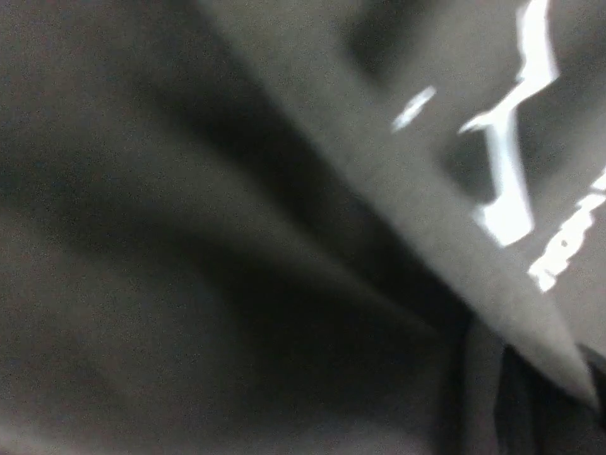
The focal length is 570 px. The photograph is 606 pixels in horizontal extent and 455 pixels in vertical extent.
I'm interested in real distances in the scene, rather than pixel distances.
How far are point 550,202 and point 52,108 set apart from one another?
4.70 inches

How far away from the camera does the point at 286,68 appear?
0.410 ft

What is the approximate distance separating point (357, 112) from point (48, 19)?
6.6 centimetres

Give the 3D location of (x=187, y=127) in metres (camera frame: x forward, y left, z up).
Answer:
(0.130, 0.026, 0.022)

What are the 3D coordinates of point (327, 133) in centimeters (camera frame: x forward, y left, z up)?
(13.0, -0.6, 2.1)

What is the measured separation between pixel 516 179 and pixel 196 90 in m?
0.08

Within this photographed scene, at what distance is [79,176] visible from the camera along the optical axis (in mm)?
132

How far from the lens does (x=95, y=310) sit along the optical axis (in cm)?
14.3

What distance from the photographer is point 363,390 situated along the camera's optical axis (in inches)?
5.93

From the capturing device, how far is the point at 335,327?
147 millimetres

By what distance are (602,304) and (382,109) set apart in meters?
0.09

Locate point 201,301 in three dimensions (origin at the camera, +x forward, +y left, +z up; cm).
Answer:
(14.5, 2.5, -1.9)

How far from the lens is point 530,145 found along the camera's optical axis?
139mm

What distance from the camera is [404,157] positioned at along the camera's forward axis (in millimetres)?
137

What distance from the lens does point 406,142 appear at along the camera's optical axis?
137 mm

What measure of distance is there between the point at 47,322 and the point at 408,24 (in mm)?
108

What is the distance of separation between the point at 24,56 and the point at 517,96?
10.7 cm

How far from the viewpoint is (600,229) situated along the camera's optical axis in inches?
5.89
